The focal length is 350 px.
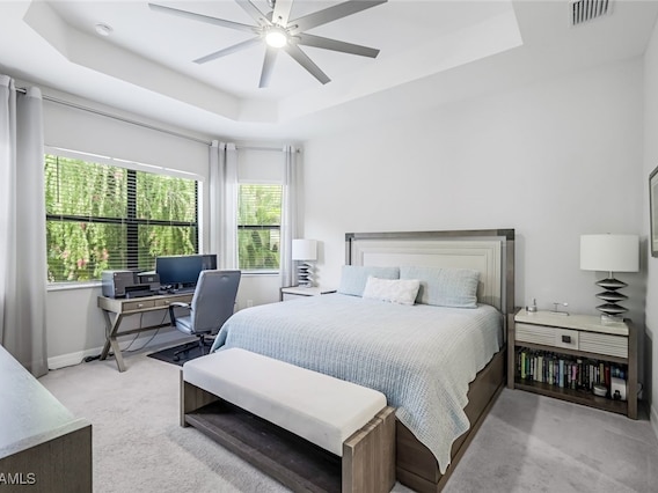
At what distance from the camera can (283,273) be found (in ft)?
16.6

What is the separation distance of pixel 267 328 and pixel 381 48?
2.67 metres

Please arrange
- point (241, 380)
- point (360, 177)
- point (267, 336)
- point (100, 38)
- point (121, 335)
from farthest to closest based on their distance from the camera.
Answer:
point (360, 177), point (121, 335), point (100, 38), point (267, 336), point (241, 380)

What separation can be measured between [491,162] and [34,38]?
13.2ft

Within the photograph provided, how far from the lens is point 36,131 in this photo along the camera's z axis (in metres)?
3.20

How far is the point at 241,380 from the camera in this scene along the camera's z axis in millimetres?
2028

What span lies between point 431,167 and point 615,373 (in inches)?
97.9

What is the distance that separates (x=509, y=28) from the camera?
8.89 feet

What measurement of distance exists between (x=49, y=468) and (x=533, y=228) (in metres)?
3.66

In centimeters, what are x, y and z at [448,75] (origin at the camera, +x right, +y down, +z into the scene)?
(108, -154, 315)

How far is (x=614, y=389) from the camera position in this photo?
267 centimetres

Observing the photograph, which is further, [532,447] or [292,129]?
[292,129]

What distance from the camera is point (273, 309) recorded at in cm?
289

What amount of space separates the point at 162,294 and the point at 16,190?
161 cm

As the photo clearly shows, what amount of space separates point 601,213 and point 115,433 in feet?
13.4

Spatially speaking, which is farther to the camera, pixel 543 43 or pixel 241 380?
pixel 543 43

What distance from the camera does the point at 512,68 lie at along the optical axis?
3040 mm

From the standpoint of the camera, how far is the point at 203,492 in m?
1.74

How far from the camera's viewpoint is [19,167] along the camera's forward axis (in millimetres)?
3161

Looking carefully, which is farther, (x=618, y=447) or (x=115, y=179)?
(x=115, y=179)

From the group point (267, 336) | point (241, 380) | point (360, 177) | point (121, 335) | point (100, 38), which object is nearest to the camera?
point (241, 380)

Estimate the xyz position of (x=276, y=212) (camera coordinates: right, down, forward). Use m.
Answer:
(-0.80, -0.52, 5.30)

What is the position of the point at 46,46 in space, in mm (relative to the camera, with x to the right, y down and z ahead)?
(-2181, -1545, 2688)
